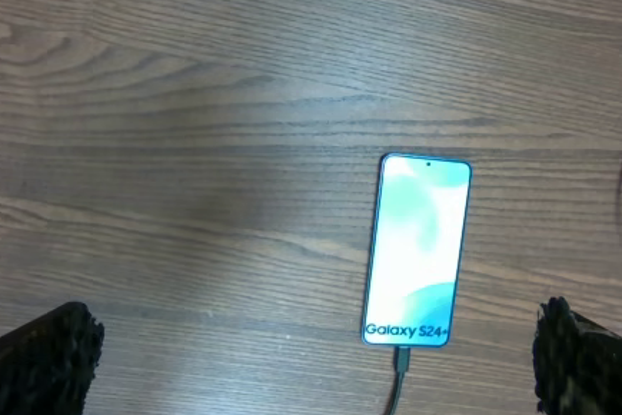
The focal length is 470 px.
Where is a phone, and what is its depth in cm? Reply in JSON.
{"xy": [425, 183], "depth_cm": 37.3}
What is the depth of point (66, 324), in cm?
8.6
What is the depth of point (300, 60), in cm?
35.8
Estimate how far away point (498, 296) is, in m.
0.403
